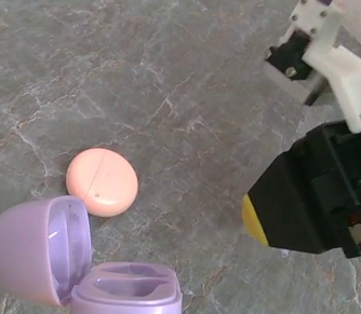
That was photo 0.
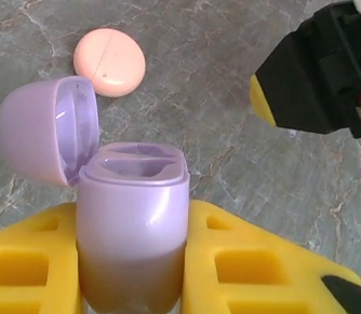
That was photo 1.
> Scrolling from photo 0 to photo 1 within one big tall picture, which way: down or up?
Down
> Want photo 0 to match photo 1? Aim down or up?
Down
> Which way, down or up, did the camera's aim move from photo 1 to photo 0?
Up
